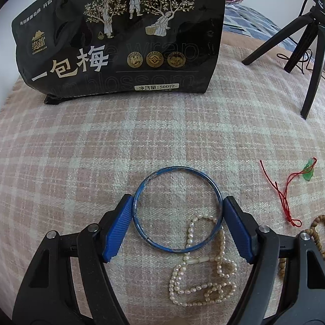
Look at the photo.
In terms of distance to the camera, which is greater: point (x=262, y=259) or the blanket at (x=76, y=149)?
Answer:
The blanket at (x=76, y=149)
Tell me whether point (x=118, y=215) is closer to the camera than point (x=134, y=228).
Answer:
Yes
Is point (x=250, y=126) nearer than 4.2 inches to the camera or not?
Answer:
No
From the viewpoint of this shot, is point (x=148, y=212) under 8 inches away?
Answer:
Yes
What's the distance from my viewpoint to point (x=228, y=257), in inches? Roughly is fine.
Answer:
4 inches
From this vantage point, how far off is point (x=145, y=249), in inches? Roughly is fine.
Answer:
4 inches
